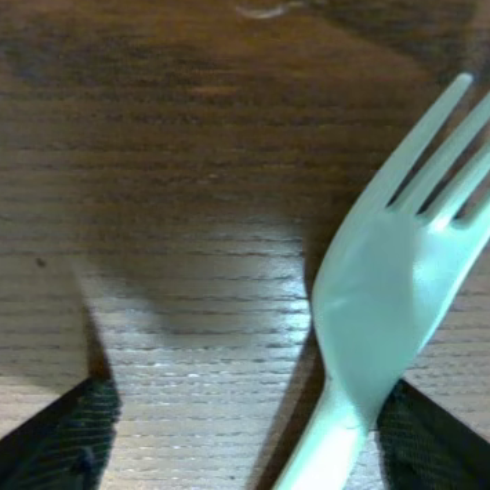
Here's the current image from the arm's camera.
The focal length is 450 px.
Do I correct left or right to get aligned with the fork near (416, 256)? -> From the hand's current position, the fork near (416, 256) is to the right.
